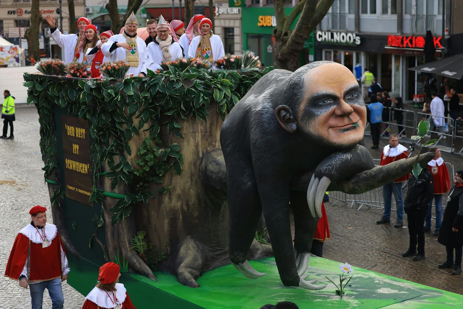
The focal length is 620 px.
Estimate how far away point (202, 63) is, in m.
6.770
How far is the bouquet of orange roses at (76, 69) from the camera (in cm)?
748.8
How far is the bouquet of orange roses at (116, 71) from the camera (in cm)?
679.7
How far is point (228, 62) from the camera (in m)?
7.172
